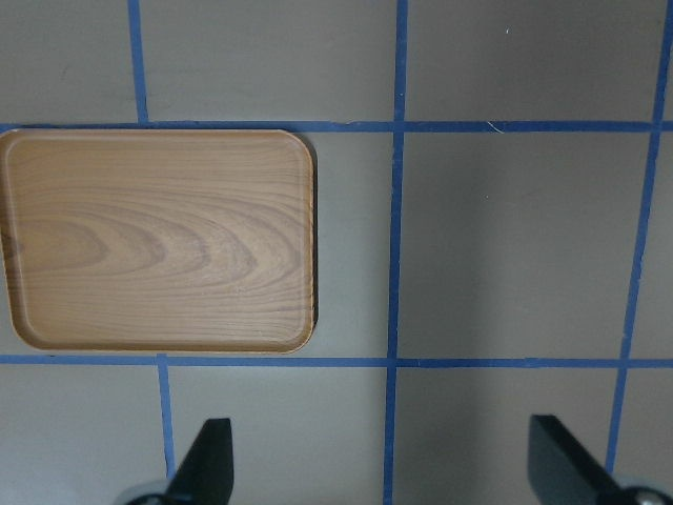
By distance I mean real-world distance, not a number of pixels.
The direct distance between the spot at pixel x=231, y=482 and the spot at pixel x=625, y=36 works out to 19.3 inches.
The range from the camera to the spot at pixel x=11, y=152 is 18.4 inches.
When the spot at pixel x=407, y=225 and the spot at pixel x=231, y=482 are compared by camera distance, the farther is the spot at pixel x=407, y=225.
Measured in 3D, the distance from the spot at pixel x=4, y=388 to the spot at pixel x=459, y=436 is 19.4 inches.
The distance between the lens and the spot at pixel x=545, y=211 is 18.7 inches.
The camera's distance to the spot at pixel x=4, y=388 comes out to 20.6 inches.
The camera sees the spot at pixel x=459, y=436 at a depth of 20.8 inches.
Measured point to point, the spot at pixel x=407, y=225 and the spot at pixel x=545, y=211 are 5.3 inches apart.
